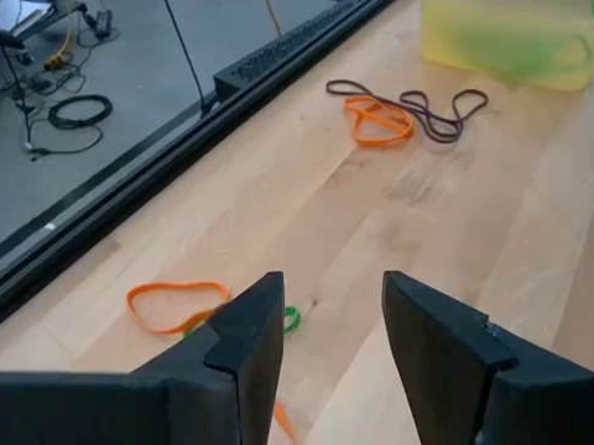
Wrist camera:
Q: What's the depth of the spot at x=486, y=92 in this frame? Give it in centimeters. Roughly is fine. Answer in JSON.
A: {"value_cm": 41}
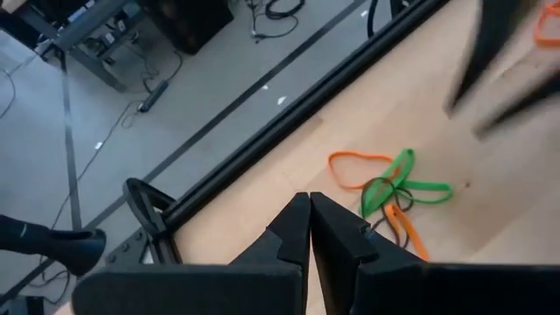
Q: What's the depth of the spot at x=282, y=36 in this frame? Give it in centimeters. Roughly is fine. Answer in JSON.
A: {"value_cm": 187}
